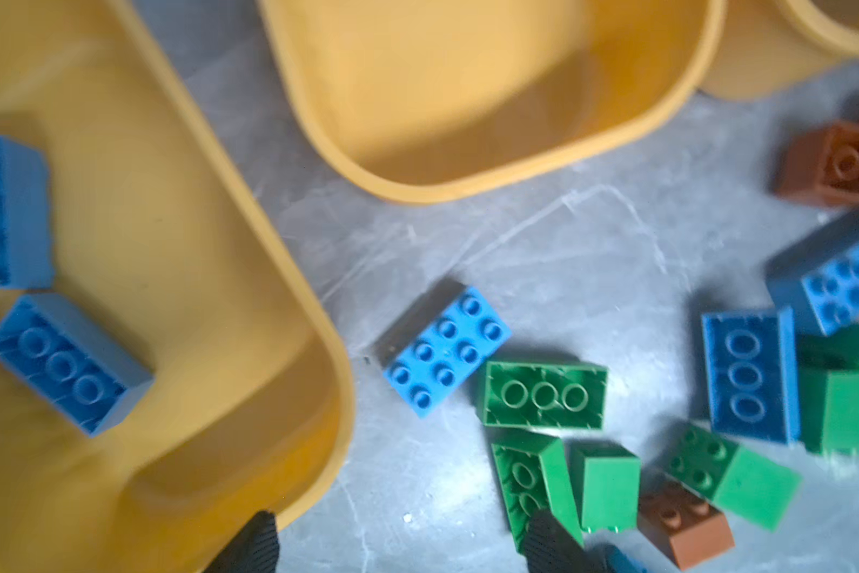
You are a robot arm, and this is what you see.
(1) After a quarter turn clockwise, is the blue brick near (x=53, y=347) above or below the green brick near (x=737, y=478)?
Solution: Above
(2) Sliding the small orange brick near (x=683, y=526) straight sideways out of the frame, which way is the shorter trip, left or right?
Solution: Right
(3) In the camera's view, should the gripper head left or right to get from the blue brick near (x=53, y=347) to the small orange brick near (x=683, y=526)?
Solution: Right
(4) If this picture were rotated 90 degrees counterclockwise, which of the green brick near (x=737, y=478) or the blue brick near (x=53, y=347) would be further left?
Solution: The blue brick
